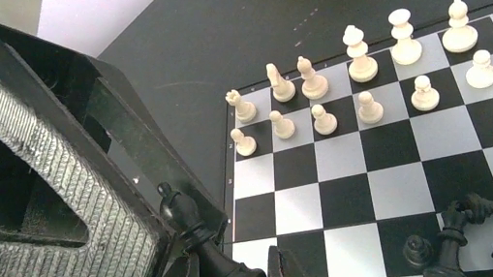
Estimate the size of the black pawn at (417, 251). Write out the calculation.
Physical size ~ 1.8 cm
Edges: (417, 235), (417, 269)
Size in pixels = 269 - 235 = 34 px
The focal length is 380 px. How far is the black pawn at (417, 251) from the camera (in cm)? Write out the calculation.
Depth = focal length * physical size / size in pixels = 380 * 1.8 / 34 = 20.1 cm
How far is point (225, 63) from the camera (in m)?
0.39
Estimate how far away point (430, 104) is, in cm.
23.3
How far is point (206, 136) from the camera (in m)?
0.35
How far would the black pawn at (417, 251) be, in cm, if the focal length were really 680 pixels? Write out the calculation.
Depth = focal length * physical size / size in pixels = 680 * 1.8 / 34 = 36.0 cm
